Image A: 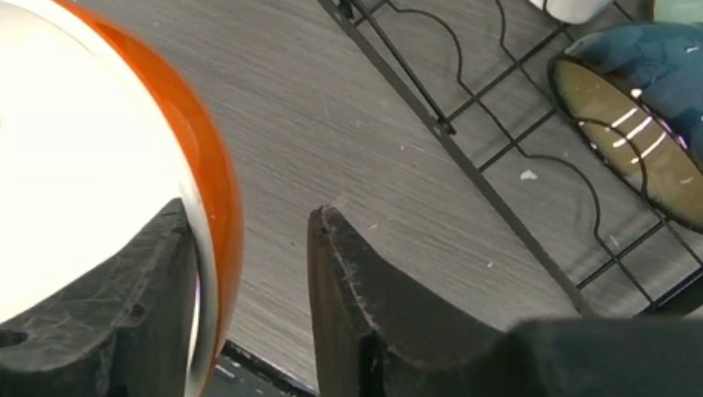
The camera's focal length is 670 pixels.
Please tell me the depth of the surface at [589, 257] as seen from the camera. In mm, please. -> Approx. 447 millimeters.
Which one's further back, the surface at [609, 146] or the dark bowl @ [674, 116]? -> The surface at [609, 146].
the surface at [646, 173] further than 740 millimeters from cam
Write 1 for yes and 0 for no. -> 0
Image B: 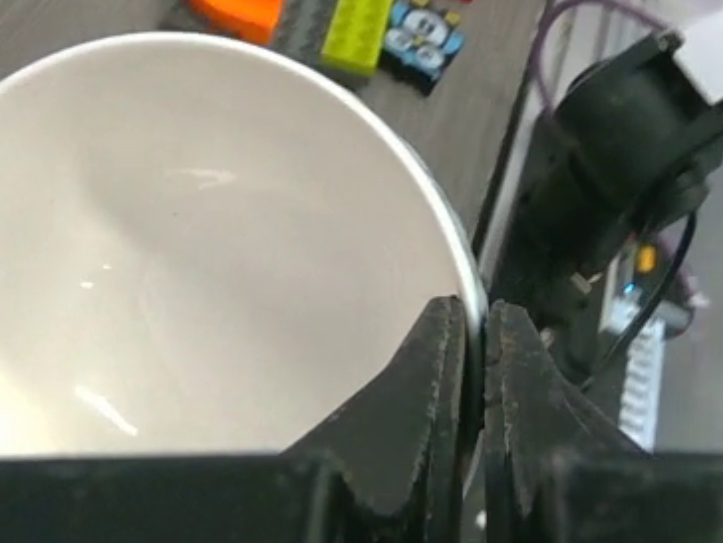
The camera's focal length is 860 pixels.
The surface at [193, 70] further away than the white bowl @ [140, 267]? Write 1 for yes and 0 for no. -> 0
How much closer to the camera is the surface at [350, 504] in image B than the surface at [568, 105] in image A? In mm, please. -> 388 millimeters.
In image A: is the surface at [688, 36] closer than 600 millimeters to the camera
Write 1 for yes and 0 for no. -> 1
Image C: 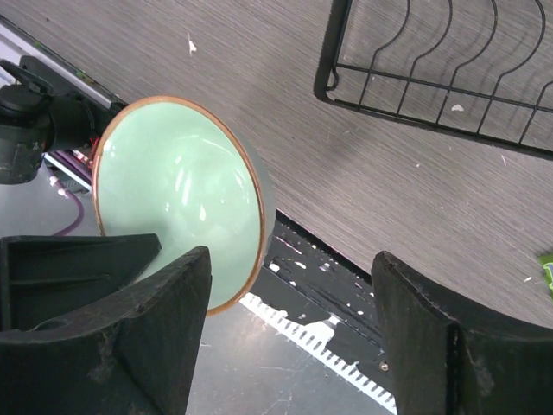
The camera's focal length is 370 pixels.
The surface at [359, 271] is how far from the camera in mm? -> Approx. 423 millimeters.
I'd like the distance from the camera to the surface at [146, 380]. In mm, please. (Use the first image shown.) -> Approx. 78 millimeters.
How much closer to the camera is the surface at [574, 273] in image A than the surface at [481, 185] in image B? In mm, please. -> 94 millimeters.
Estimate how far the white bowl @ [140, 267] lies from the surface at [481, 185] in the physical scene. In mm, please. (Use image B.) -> Approx. 374 millimeters.
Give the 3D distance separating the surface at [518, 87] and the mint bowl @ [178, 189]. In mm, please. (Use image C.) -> Approx. 298 millimeters.
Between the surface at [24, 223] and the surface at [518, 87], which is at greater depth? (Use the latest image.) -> The surface at [24, 223].
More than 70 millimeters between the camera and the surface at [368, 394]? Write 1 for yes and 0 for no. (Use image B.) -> 1
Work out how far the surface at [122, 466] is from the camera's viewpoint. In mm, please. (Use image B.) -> Approx. 36 millimeters.
